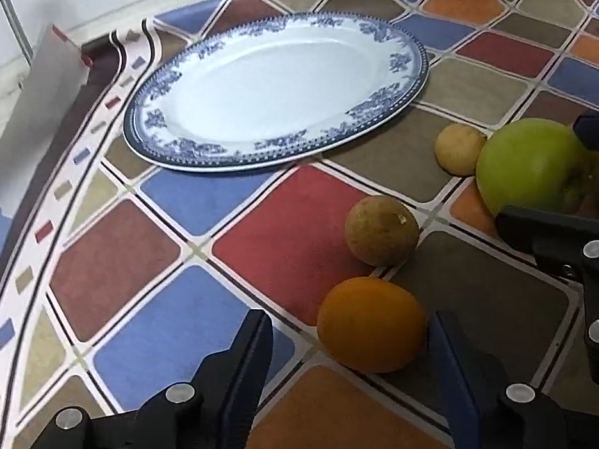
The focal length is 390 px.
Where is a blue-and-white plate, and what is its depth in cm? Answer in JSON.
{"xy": [284, 88], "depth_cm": 25.9}
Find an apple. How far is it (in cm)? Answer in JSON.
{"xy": [533, 163], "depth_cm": 13.8}
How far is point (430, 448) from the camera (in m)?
0.110
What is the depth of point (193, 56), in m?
0.303
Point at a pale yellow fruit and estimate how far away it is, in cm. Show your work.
Position in the image: (458, 146)
Opposite edges: (448, 172), (466, 125)
Span in pixels = √((466 − 448)² + (172 − 125)²) = 50 px
Actual span ≈ 2.4 cm
Distance = focal length × actual span / span in pixels = 390 × 2.4 / 50 = 18.7 cm
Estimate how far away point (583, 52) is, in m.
0.284
